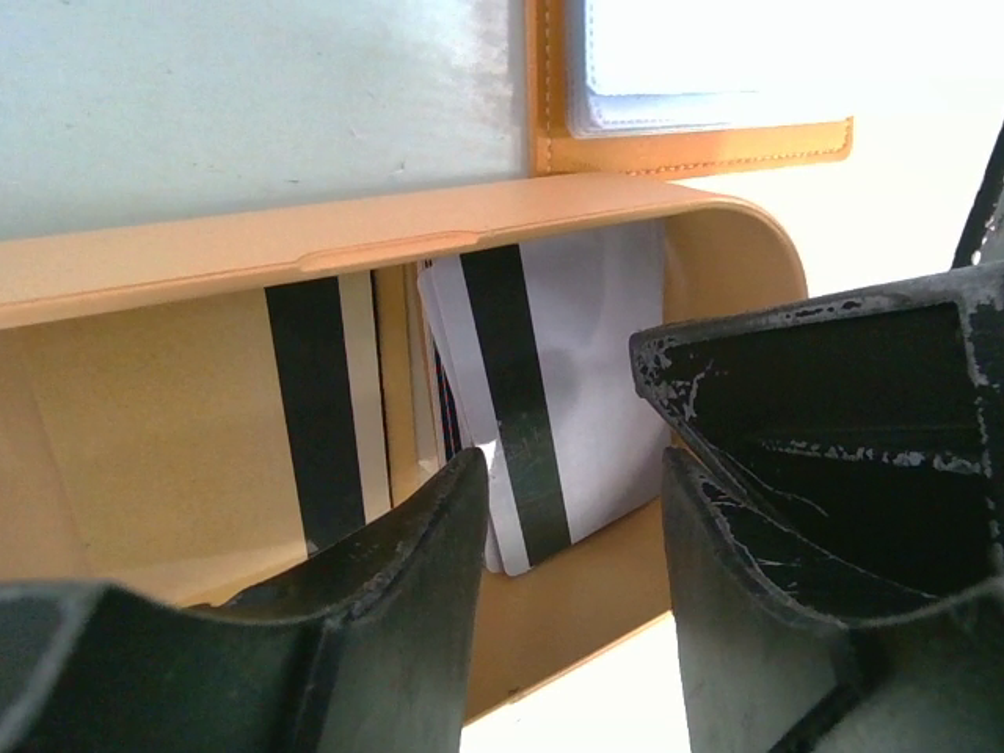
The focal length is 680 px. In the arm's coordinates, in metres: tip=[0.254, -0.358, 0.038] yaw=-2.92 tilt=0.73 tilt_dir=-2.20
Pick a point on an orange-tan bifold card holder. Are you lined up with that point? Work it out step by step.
Orange-tan bifold card holder: at (676, 93)
Where the gripper would land, going straight down: (528, 424)
Error right in the picture ≈ 0.034 m
Error up in the picture ≈ 0.074 m
Picture right, in the arm's axes = (cos(yaw), sin(yaw)) = (cos(-2.92), sin(-2.92)) = (-0.976, -0.220)
Picture up, in the arm's axes = (-sin(yaw), cos(yaw)) = (0.220, -0.976)
Move = error right * picture right + error up * picture up = 0.034 * (-0.976, -0.220) + 0.074 * (0.220, -0.976) = (-0.017, -0.080) m
Target = tip + move = (0.254, -0.358) + (-0.017, -0.080) = (0.237, -0.438) m
Distance to move = sqrt((-0.017)^2 + (-0.080)^2) = 0.082 m
Lined up (within 0.02 m)? 0.082 >= 0.02, so no
